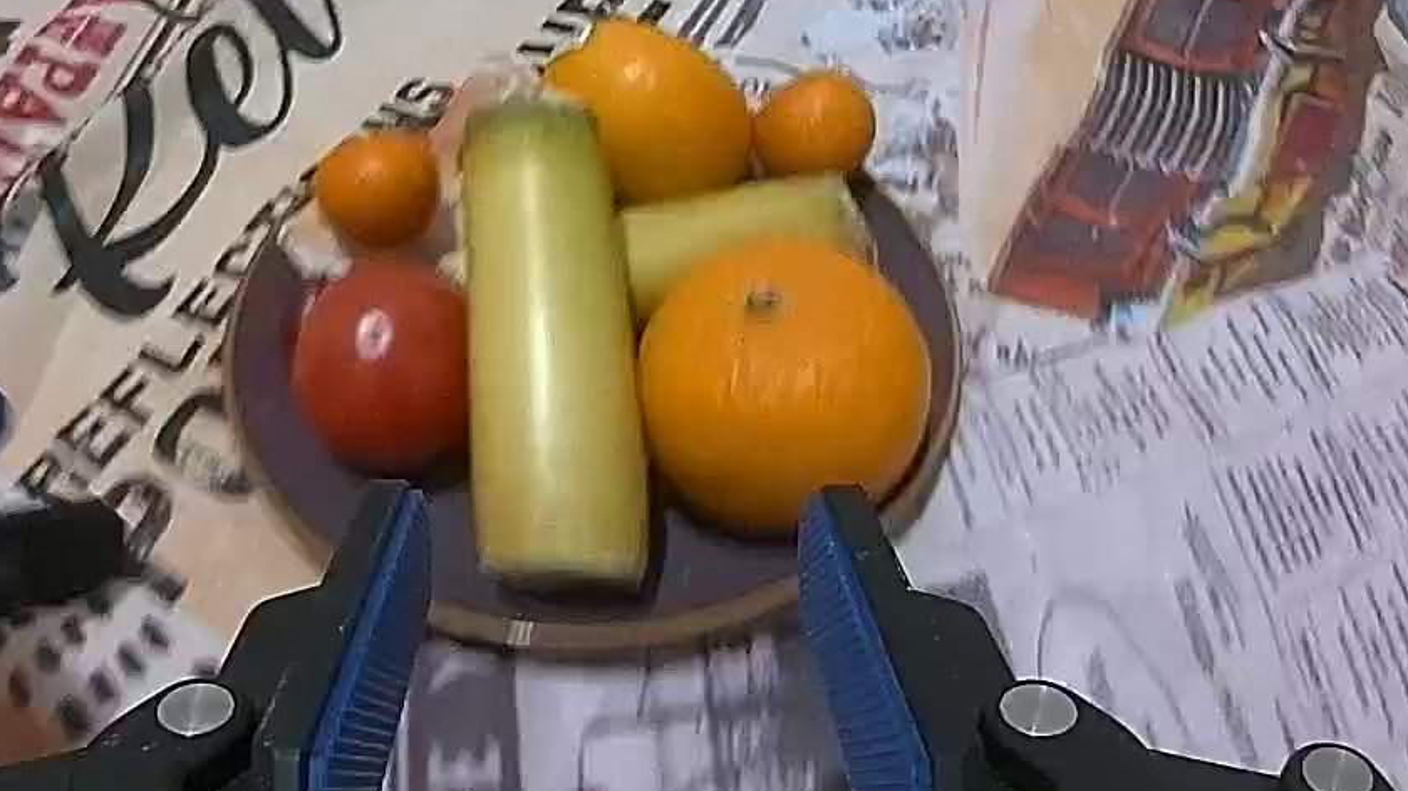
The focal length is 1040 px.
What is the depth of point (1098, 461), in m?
0.238
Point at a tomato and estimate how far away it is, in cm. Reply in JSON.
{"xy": [381, 351], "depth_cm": 22.9}
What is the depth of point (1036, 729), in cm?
7.4
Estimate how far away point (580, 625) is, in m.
0.207
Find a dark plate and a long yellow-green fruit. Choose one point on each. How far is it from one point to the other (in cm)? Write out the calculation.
Dark plate: pixel (706, 585), depth ≈ 21.9 cm
Long yellow-green fruit: pixel (557, 441), depth ≈ 20.8 cm
Offset across the image ≈ 4.7 cm
Depth offset = 21.9 - 20.8 = 1.1 cm
Total distance = sqrt(offset across the image^2 + depth offset^2) = sqrt(4.7^2 + 1.1^2) = 4.8 cm
